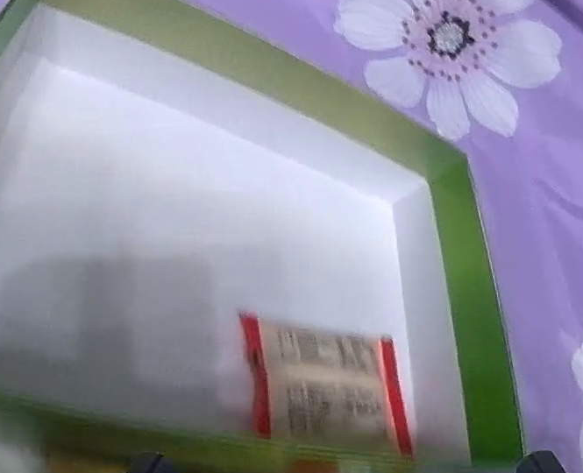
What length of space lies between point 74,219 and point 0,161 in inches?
1.85

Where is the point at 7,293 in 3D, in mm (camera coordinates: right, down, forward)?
(-117, 20, 199)

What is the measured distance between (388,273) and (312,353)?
9.8 cm

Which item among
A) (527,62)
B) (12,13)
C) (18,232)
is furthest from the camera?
(527,62)

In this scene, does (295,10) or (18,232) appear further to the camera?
(295,10)

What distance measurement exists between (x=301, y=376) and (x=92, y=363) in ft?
0.323

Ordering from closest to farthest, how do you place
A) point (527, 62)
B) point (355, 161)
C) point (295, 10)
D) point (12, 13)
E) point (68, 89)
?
point (12, 13)
point (68, 89)
point (355, 161)
point (295, 10)
point (527, 62)

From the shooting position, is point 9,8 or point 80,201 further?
point 80,201

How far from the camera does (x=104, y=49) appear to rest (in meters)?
0.261

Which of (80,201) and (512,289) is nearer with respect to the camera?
(80,201)

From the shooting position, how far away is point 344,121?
31.0 centimetres

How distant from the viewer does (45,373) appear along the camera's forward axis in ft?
0.630

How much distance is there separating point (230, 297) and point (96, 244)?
0.070 metres

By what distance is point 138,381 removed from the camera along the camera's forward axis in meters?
0.212

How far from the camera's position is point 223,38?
10.26 inches

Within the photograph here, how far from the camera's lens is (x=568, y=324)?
0.442 m

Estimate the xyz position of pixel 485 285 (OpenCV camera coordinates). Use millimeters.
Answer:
(104, 25, 278)

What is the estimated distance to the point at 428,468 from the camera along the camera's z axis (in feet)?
0.627

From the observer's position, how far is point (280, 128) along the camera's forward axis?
31.4 centimetres

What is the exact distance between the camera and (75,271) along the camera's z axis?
22.2 centimetres

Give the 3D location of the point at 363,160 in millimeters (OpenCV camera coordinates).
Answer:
(44, -48, 336)

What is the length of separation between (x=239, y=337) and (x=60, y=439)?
11.3 centimetres

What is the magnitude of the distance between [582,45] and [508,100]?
11.5cm
